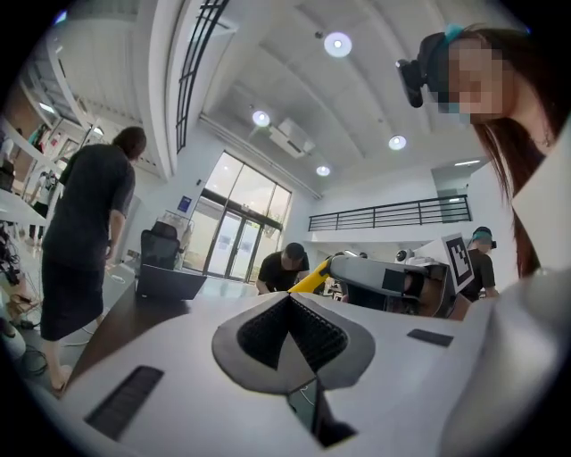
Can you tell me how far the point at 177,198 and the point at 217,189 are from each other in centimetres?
133.2

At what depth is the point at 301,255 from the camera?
1.057 m

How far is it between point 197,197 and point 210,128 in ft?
8.014

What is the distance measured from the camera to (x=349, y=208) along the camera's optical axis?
4.956 metres

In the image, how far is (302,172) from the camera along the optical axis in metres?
5.960

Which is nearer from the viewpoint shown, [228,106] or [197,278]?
[197,278]

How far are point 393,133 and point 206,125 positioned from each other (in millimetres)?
6350

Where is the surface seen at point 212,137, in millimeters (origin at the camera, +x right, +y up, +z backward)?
(-2587, 3136, -3833)

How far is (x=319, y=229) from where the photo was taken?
226.95 inches

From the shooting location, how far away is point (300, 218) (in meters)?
6.102

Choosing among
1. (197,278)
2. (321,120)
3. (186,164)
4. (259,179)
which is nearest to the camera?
(197,278)

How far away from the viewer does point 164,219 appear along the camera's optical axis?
2.800 metres

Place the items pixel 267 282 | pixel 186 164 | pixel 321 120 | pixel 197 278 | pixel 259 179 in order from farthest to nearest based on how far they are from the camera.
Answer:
pixel 259 179
pixel 321 120
pixel 186 164
pixel 267 282
pixel 197 278

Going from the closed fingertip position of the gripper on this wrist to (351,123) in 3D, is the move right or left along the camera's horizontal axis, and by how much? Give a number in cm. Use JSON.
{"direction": "right", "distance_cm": 219.2}

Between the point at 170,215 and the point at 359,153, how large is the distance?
6.688 meters

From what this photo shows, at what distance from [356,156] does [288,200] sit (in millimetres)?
3447

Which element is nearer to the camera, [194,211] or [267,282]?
[267,282]

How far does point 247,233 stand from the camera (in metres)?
4.740

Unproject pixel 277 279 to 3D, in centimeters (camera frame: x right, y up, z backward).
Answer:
(-8.3, -48.4, -117.7)

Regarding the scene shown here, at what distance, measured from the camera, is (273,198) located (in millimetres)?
5499

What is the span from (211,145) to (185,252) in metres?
3.551

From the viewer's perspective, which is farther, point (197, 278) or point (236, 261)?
point (236, 261)

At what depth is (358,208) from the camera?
4670 millimetres

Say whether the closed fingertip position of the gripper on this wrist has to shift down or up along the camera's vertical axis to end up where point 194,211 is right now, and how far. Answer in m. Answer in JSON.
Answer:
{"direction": "up", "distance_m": 0.540}

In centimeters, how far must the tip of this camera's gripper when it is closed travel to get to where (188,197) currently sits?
442.3

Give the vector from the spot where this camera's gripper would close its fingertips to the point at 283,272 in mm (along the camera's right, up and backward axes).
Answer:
(-42, -359, -1061)

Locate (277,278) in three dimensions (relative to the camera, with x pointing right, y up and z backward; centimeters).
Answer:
(-9.1, -47.4, -117.4)
